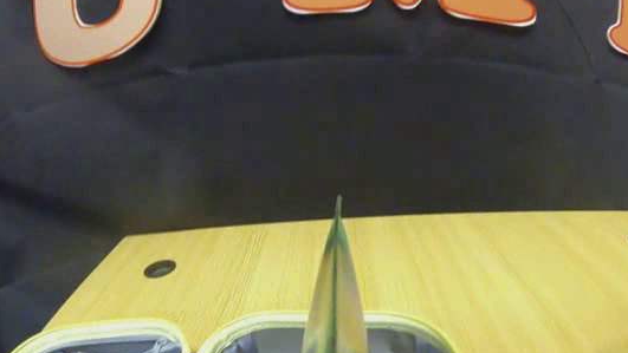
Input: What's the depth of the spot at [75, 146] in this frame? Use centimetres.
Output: 59.2 cm from the camera.
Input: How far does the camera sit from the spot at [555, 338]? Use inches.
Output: 13.1 in or so.
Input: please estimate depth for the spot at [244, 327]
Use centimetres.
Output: Maybe 31.9 cm.
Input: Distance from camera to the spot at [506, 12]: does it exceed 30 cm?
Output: yes
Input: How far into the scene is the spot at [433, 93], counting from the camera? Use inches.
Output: That's 22.0 in.
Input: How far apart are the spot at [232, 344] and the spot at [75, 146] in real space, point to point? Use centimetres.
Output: Approximately 52.0 cm.
